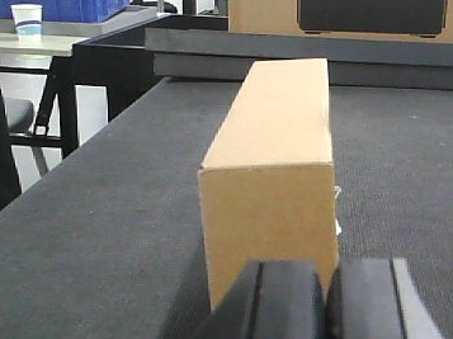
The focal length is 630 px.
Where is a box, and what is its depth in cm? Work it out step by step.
Location: (268, 165)
Edges: (200, 186), (333, 178)
Apparent size = √((333 - 200)² + (186 - 178)²) = 133 px
True size ≈ 5.2 cm
Depth = focal length × true size / apparent size = 630 × 5.2 / 133 = 24.6 cm
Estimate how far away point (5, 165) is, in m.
1.123
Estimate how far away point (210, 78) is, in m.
1.037
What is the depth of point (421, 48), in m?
1.021
